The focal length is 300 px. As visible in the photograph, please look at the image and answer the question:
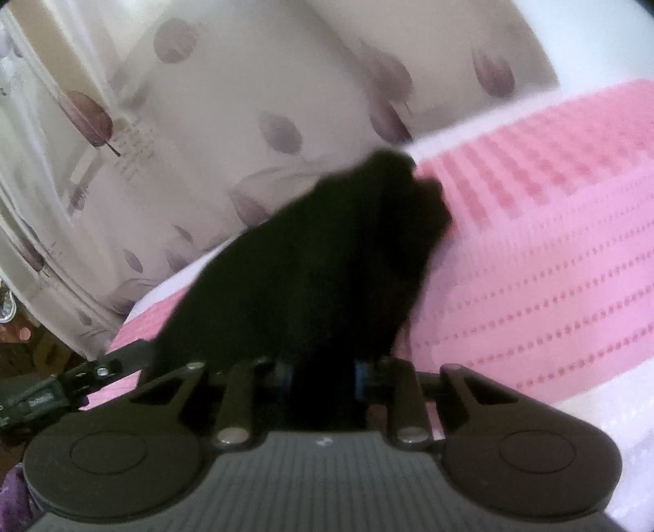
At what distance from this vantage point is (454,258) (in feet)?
0.651

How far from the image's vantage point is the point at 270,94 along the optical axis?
36.2 centimetres

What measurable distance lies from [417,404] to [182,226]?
565mm

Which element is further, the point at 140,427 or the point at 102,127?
the point at 102,127

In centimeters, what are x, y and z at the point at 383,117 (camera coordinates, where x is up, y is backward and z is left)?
(21.1, -36.0, -7.2)

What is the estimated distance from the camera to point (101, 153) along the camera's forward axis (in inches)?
14.63

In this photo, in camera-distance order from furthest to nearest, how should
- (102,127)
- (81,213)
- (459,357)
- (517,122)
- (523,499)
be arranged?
(81,213)
(102,127)
(517,122)
(459,357)
(523,499)

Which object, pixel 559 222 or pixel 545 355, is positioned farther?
pixel 559 222

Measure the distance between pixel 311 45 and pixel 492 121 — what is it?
245 mm

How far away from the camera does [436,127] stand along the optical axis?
1.110 feet

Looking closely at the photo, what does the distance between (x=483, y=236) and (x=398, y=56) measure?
23.4cm

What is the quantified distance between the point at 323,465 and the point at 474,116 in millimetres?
410

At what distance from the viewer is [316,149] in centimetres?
41.0

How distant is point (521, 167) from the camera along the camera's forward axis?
0.212 metres

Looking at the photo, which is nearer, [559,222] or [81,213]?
[559,222]

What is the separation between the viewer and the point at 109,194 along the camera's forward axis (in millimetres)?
505

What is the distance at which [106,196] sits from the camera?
51.0 cm

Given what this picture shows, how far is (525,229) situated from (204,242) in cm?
52.3

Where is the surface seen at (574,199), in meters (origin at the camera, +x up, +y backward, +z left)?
(0.054, -0.156, -0.170)

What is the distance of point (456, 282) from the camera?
0.184 meters

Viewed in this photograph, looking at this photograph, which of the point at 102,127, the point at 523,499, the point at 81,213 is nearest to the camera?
the point at 523,499

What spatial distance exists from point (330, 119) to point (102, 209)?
1.750ft

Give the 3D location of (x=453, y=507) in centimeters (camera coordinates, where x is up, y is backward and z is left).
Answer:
(-3.9, -3.8, -2.1)
